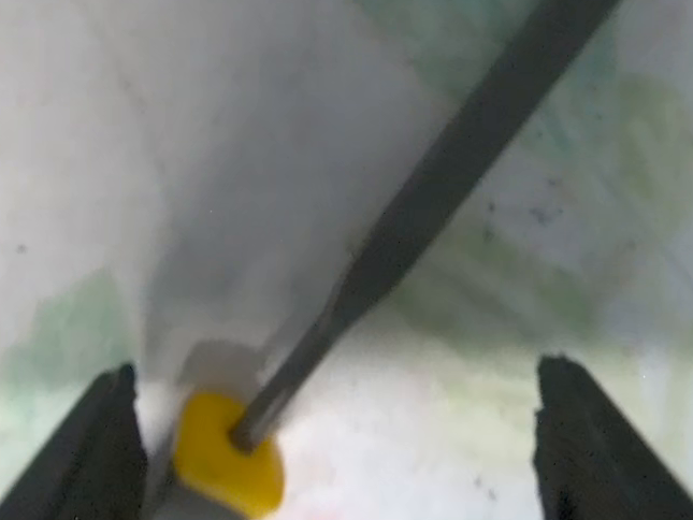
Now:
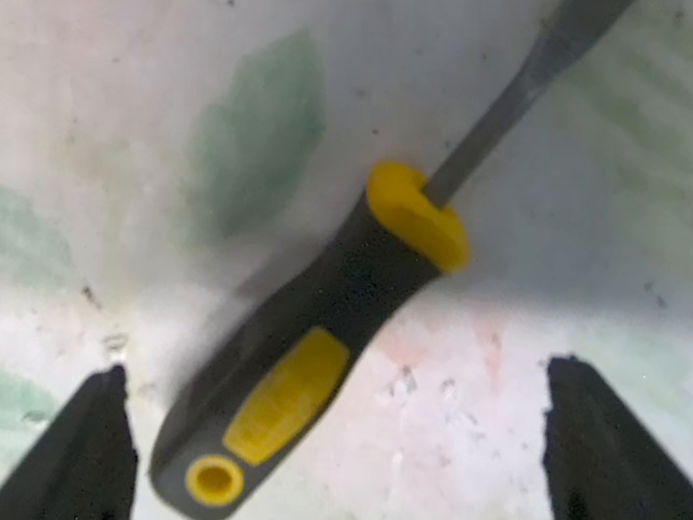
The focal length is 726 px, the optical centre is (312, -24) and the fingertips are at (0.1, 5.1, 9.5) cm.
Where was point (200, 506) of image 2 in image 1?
out of view
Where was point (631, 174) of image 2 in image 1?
[451, 382]
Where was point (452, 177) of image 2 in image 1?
[266, 413]
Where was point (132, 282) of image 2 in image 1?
out of view
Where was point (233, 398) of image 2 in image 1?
out of view
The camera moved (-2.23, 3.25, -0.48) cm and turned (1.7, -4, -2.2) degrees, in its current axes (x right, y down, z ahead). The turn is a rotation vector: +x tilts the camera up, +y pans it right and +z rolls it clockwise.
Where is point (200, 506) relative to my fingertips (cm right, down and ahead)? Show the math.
Match in image 1: out of view, so can't triangulate
Depth by eye ~ 11.1 cm
Right of the camera ~ -1.7 cm
Down from the camera ~ 7.6 cm
Offset = (right, down, depth) - fingertips = (-1.7, 7.6, 11.1) - (0.1, 5.1, 9.5) = (-1.8, 2.5, 1.6) cm
Would the fingertips close on that exact spot? no
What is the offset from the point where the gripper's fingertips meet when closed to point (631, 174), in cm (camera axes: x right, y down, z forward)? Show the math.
Match in image 1: (451, 382)
Lens distortion: small
Without the rotation = (451, 382) rotated by (-1.7, 4, 2.2) degrees = (491, 424)
Shift in y = 424 - 174 = 250 px
Pixels from centre = 424 - (-24) = 448 px
Depth = (focal length * move down - pixels from centre * move ahead) / shift = (726 * 3.25 - 448 * (-0.48)) / 250 = (2359.5 - (-215.04)) / 250 = 2574.54 / 250 = 10.3 cm
Right of the camera ~ 4.5 cm
Down from the camera ~ 2.6 cm
Offset = (right, down, depth) - fingertips = (4.5, 2.6, 10.3) - (0.1, 5.1, 9.5) = (4.4, -2.5, 0.8) cm
Would the fingertips close on that exact spot? no
